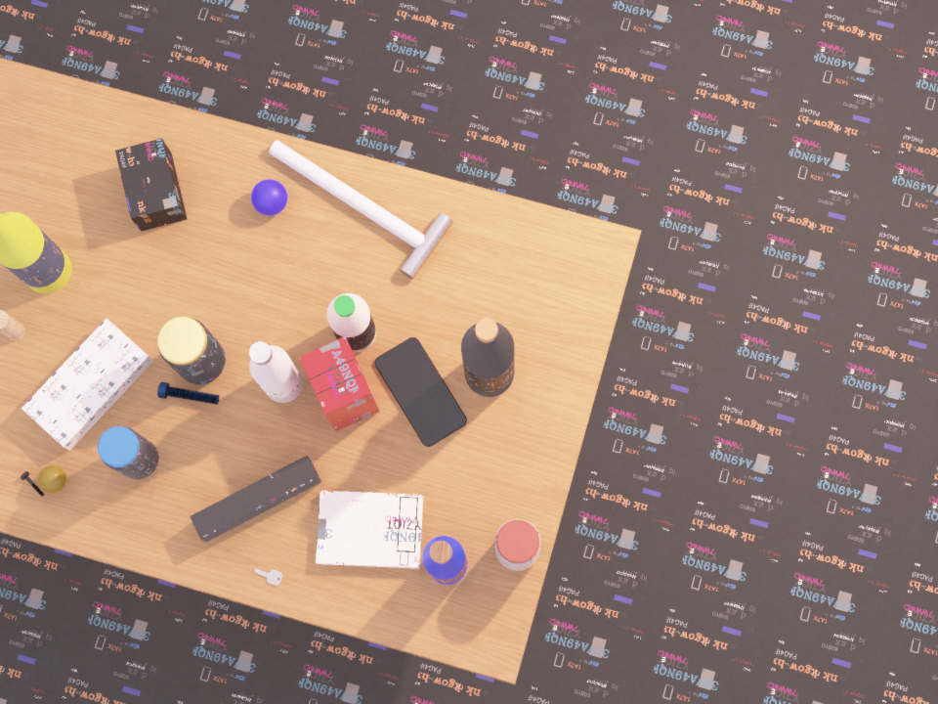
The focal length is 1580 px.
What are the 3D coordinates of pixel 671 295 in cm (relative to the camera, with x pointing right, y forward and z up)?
(39.4, 306.2, 10.9)

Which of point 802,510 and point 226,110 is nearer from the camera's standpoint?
point 802,510

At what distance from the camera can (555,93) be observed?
10.348ft

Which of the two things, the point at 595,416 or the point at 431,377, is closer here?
the point at 431,377

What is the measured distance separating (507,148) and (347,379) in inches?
39.70

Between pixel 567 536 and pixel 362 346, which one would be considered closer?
pixel 362 346

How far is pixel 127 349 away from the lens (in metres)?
2.400

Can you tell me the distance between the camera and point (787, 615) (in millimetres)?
2929

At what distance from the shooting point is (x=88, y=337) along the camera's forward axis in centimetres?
240.5

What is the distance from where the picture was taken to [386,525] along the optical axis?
2.351 meters

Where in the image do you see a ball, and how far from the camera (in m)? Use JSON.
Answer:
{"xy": [52, 479], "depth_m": 2.358}

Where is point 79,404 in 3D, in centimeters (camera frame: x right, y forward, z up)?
(-58.9, 238.4, -7.9)

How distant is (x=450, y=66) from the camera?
3171 millimetres

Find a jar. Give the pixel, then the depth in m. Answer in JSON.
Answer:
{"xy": [191, 350], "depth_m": 2.279}

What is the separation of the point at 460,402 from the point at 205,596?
2.725ft

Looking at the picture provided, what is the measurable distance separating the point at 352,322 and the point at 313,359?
78 millimetres

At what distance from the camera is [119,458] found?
2.267 metres

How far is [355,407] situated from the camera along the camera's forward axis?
7.540 ft

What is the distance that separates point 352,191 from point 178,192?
27.1cm
